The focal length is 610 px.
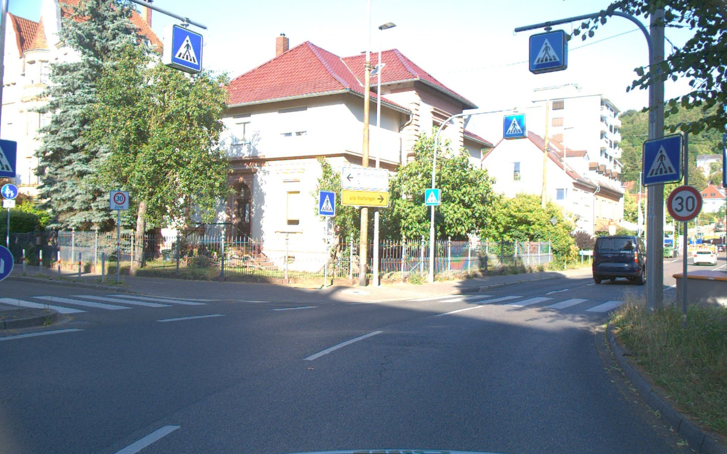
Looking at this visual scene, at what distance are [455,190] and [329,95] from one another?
267 inches

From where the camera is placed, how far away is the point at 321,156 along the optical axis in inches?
1012

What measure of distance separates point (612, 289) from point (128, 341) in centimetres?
1828

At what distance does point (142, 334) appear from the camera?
9.80 meters

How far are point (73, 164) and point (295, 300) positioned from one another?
16414 mm

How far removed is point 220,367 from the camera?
7.34m

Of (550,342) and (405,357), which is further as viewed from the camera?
(550,342)

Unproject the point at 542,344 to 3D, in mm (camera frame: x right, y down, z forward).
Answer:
(2718, 1814, 9608)

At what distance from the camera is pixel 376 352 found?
8.56 m

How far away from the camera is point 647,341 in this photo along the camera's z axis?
8.62 metres

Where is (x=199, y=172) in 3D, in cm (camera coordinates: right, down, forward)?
(-623, -177, 2236)

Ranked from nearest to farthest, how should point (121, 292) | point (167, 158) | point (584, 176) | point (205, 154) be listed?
point (121, 292)
point (167, 158)
point (205, 154)
point (584, 176)

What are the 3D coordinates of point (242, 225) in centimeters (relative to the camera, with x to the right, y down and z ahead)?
(-602, 10, 2909)

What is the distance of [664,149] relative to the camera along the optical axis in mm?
10793

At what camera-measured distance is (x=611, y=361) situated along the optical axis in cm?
838

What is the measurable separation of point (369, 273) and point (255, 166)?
744 cm

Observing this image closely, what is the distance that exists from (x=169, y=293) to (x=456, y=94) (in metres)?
20.4

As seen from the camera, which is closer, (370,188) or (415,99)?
(370,188)

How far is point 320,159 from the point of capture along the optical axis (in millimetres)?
26076

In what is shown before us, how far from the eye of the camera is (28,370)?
697 centimetres

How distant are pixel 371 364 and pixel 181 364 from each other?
235 centimetres

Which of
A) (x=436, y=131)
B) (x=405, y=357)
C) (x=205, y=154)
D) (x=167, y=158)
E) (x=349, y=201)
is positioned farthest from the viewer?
(x=436, y=131)

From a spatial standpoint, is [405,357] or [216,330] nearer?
[405,357]
